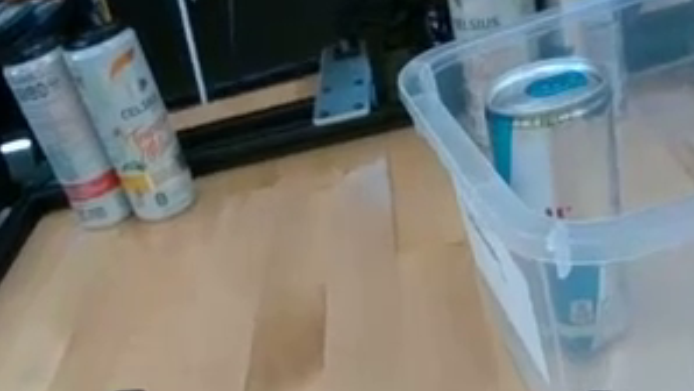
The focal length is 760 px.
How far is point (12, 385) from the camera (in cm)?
50.9
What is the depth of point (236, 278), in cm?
53.5
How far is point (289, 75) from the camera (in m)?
0.809
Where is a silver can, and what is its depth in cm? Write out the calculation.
Position in the image: (40, 77)
Opposite edges: (28, 50), (106, 227)
Size in the image = sqrt((106 - 28)**2 + (227 - 50)**2) = 193 px
Physical size ~ 15.5 cm
Distance = focal length * physical size / size in the image = 760 * 15.5 / 193 = 61.0 cm
